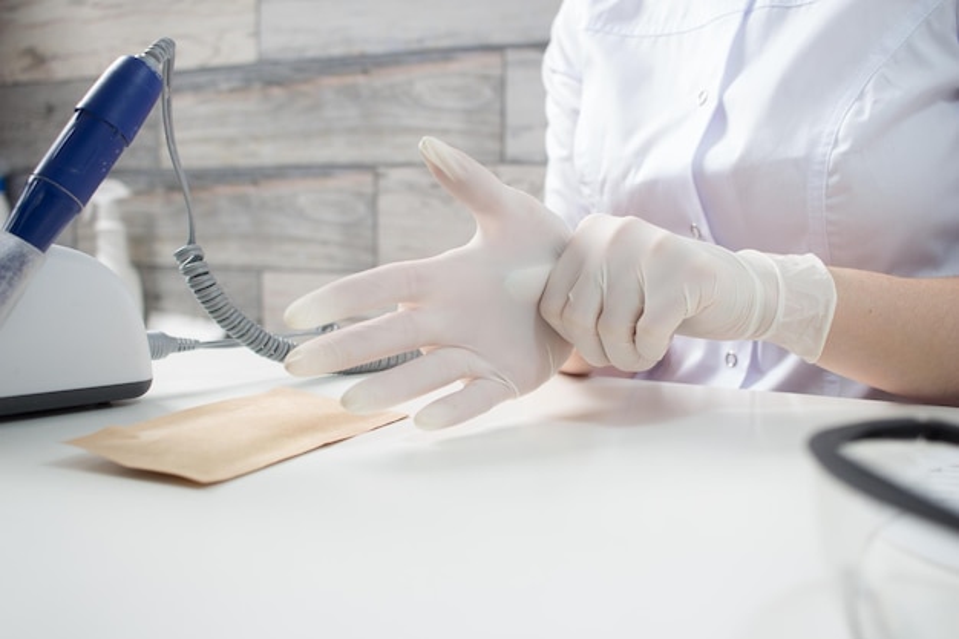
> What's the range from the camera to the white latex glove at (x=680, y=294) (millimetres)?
Maybe 680 millimetres.
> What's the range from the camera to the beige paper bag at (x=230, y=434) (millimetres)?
Maybe 610 millimetres.
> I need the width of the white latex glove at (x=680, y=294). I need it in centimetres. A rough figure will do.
Close to 8 centimetres.
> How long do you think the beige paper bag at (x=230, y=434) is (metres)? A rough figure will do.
0.18 metres or so.
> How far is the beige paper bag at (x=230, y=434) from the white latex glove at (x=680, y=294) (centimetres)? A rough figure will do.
About 28 centimetres apart.
